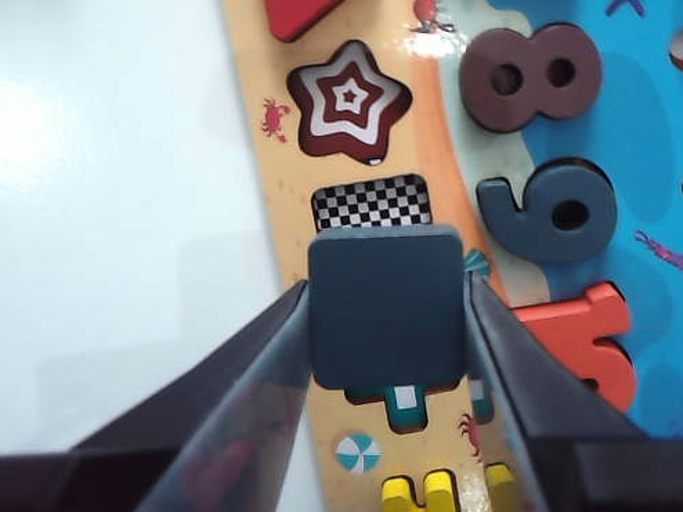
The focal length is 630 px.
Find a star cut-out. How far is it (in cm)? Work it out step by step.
Pixel: (354, 126)
Edge pixels: (325, 63), (377, 162)
Apparent size = sqrt((377 - 325)^2 + (162 - 63)^2) = 112 px
Physical size ≈ 3.2 cm
Depth = focal length * physical size / apparent size = 630 * 3.2 / 112 = 18.0 cm
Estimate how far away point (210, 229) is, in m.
0.179
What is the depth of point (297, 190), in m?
0.181
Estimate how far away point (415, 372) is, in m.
0.130
